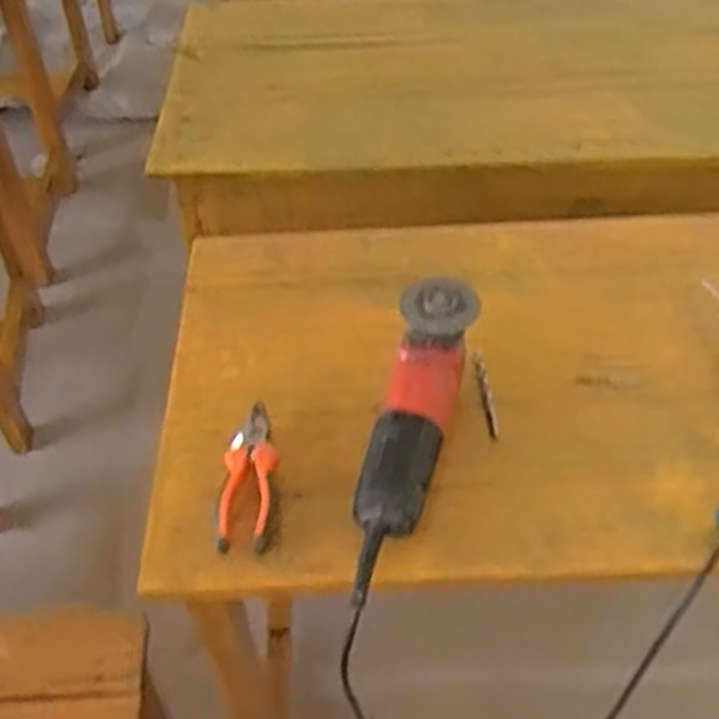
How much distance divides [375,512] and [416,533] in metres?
0.046

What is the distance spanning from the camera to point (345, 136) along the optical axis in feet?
4.068

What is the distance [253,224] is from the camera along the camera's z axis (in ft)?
4.128

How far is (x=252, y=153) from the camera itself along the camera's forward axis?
124.1 centimetres

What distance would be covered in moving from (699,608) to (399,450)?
54.38 inches

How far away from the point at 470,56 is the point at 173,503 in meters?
0.872

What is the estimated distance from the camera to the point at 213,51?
139.5cm

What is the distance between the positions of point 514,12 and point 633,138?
41.2cm

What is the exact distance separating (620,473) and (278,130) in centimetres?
66.5

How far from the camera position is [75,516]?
5.859 ft

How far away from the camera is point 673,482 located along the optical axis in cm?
84.2

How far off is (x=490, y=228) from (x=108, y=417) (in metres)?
1.071

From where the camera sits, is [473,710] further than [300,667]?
Yes

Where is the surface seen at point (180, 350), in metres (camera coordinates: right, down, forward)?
(-0.191, -0.009, 0.976)

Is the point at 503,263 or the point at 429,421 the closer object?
the point at 429,421

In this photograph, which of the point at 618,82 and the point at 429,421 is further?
the point at 618,82

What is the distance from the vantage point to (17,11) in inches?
82.85

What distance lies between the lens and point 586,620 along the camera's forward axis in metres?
1.551

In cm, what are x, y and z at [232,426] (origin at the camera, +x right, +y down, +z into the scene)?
(-12.4, 6.5, 89.1)

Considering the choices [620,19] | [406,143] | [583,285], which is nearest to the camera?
[583,285]

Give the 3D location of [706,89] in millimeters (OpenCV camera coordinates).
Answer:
(476, -371, 1265)

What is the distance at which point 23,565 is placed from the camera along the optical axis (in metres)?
1.681

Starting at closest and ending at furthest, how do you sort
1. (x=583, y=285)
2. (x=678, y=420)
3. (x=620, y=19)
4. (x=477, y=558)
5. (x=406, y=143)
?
(x=477, y=558) → (x=678, y=420) → (x=583, y=285) → (x=406, y=143) → (x=620, y=19)
